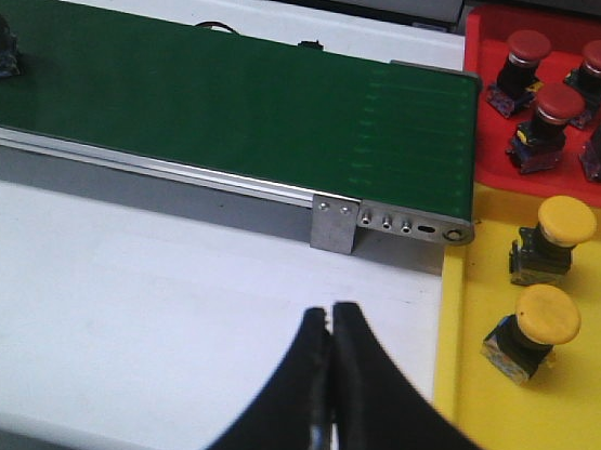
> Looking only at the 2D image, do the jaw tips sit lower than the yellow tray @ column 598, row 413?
no
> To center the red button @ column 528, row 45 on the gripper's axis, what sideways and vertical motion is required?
right 17.0 centimetres and up 3.4 centimetres
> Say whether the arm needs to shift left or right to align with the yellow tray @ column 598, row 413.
right
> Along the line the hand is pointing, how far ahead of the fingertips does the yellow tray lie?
approximately 19.2 centimetres
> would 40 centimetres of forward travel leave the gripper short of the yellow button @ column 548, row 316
no
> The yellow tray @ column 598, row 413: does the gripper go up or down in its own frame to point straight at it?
down
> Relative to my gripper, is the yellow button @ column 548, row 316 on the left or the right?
right
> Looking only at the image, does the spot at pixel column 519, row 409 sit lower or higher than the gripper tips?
lower
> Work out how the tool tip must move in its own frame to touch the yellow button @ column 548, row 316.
right 12.7 centimetres, down 10.5 centimetres and forward 17.8 centimetres
